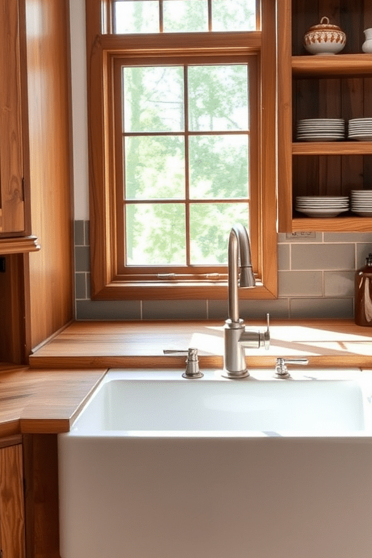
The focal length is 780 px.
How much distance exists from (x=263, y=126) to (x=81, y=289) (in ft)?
2.97

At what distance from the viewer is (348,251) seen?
281 cm

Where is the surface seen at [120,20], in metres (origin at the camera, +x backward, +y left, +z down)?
(-2.89, 0.24, -0.96)

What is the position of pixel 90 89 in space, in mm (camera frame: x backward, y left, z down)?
(-2843, 348, -693)

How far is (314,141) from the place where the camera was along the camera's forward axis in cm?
257

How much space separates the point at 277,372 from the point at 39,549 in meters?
0.79

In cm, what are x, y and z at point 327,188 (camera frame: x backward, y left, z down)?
(-278, -51, -33)

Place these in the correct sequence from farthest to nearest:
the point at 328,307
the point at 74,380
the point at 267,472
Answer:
the point at 328,307 → the point at 74,380 → the point at 267,472

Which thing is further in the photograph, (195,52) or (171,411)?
(195,52)

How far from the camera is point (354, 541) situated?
5.83ft

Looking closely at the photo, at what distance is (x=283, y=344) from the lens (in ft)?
8.02

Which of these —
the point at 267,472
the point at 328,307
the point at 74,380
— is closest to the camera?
the point at 267,472

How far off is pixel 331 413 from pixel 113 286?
3.45ft

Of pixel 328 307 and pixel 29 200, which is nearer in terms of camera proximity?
pixel 29 200

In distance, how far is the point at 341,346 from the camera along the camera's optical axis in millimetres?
2372

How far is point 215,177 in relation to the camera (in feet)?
9.60

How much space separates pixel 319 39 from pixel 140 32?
2.32ft

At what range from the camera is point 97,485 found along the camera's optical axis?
183cm

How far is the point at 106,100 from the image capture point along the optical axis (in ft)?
9.49

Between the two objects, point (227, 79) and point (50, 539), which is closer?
point (50, 539)

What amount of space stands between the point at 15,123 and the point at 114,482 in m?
1.07

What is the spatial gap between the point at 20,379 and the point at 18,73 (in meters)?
0.88

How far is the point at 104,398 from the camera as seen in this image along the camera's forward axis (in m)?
2.21
